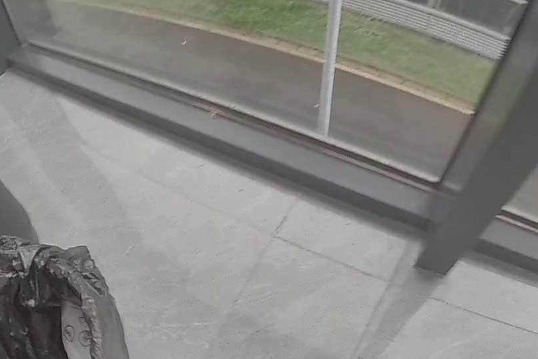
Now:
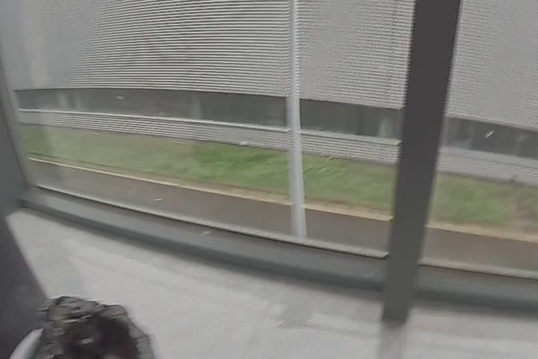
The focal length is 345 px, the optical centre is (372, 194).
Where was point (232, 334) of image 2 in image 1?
[230, 259]
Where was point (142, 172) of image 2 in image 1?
[137, 31]
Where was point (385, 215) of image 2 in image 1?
[448, 137]
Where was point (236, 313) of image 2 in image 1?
[237, 230]
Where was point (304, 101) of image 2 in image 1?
out of view
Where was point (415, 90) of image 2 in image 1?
out of view
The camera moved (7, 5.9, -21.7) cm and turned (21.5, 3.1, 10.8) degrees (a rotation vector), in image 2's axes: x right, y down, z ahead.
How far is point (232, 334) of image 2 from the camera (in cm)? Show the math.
In image 1: (230, 259)
Lens distortion: too large to triangulate
Depth by eye: about 69.9 cm
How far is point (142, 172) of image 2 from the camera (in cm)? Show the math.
In image 1: (137, 31)
Lens distortion: too large to triangulate
Depth by eye: about 90.3 cm
